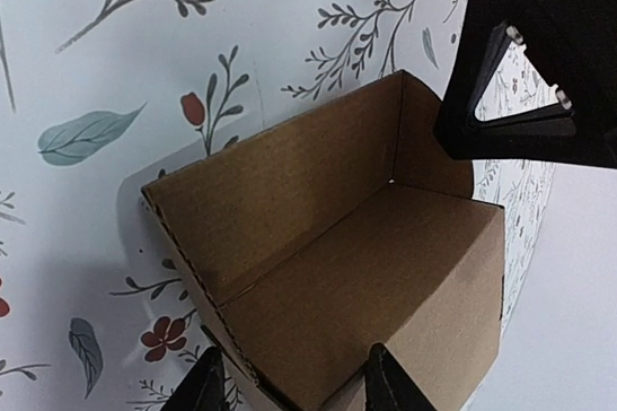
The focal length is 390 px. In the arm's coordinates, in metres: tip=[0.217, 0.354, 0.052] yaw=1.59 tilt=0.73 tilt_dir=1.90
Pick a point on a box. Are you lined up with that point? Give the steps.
Box: pixel (331, 235)
Where the gripper would land if lowered straight down: (254, 334)
Offset right in the image ~ 0.046 m
Offset up in the image ~ 0.014 m
Image right, in the arm's axes = (cos(yaw), sin(yaw)) = (cos(1.59), sin(1.59)) = (-0.019, 1.000)
Image up, in the arm's axes = (-sin(yaw), cos(yaw)) = (-1.000, -0.019)
Move = offset right * image right + offset up * image up = 0.046 * (-0.019, 1.000) + 0.014 * (-1.000, -0.019) = (-0.015, 0.046) m
Goal = tip + move = (0.217, 0.354) + (-0.015, 0.046) = (0.202, 0.400) m
Distance to move = sqrt((-0.015)**2 + 0.046**2) = 0.048 m
Lined up (within 0.02 m)? 0.048 >= 0.02, so no
